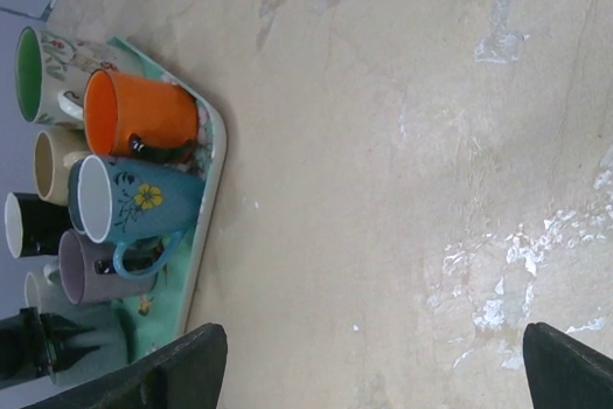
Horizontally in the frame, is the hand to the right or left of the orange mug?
right
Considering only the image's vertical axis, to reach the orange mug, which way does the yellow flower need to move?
up
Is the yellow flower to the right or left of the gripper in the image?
left
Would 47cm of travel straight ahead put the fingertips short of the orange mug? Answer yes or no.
no
